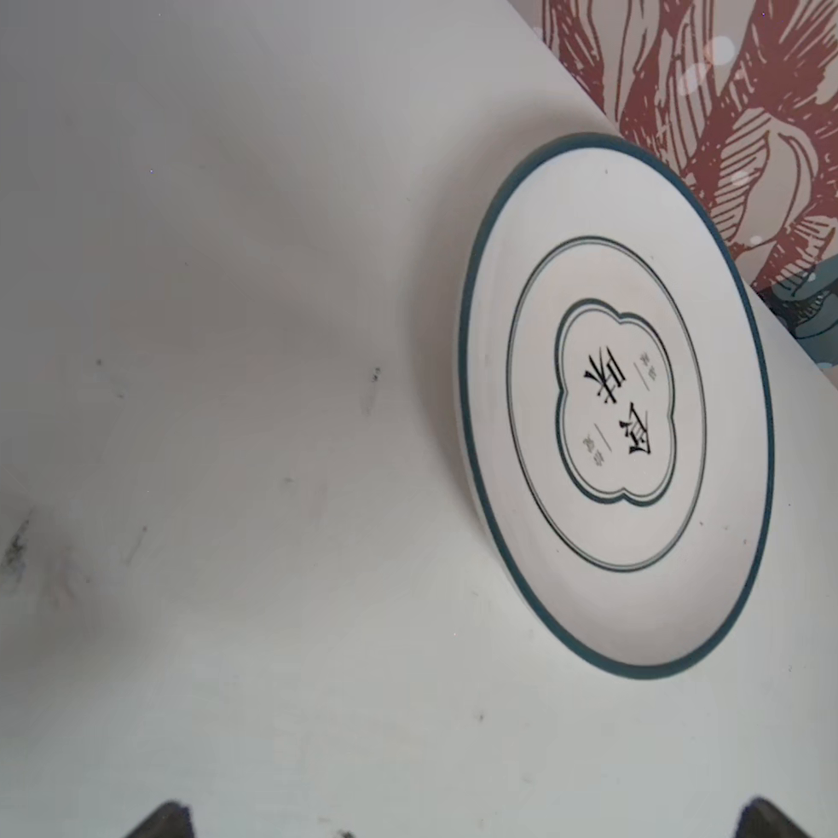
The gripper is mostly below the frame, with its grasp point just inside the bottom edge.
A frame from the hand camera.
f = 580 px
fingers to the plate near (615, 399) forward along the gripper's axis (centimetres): 15.3
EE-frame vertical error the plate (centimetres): 2.0 up
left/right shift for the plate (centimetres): 6.2 right
